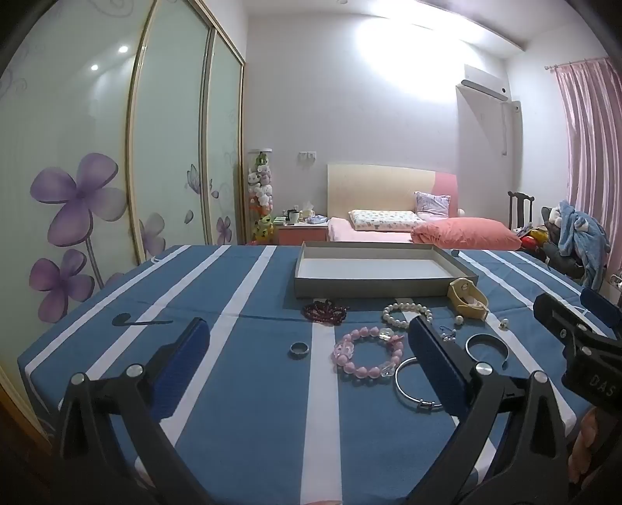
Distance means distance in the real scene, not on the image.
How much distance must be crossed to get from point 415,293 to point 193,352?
35.3 centimetres

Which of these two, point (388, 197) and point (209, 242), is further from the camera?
point (388, 197)

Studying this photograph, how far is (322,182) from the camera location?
7.719 feet

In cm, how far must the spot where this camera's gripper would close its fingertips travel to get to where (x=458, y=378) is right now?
8.6

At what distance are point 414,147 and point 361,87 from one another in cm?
85.8

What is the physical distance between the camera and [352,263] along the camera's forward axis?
50.7 centimetres

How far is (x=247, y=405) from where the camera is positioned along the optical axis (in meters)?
0.177

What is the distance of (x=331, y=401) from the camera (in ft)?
0.611

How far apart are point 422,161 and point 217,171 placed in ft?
6.728

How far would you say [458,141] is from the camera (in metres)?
2.147

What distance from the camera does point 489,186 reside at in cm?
226.9

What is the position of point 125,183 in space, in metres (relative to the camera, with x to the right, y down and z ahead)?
(-0.753, -0.283, 0.727)

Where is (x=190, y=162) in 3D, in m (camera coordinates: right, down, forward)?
(-0.777, -0.591, 1.330)

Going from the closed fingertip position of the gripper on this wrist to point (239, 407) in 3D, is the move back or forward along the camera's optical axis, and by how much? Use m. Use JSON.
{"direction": "forward", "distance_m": 0.044}

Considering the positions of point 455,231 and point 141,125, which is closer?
point 141,125

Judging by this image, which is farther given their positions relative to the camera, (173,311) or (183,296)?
(183,296)

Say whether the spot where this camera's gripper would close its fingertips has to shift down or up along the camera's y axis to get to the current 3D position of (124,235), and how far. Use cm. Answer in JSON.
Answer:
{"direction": "up", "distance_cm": 10.7}

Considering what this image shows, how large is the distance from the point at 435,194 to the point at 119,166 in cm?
264.4

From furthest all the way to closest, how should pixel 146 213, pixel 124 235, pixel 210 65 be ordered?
pixel 210 65
pixel 146 213
pixel 124 235

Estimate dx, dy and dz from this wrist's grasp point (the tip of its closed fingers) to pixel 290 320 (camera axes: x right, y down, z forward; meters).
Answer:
(-0.027, 0.055, 0.183)

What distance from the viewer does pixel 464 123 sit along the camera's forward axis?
81.57 inches

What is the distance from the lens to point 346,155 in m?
2.266

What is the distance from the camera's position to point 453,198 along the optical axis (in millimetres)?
2256

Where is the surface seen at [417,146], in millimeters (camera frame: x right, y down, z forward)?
(1147, -1151, 2200)

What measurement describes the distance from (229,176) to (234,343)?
202.1cm

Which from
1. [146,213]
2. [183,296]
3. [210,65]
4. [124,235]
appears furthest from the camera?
[210,65]

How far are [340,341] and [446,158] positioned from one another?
2.724 m
